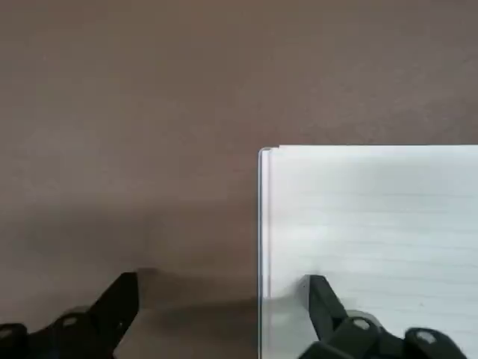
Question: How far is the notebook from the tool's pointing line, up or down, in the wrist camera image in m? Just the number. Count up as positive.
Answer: +0.033

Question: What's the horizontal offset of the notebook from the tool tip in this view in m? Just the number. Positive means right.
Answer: +0.078

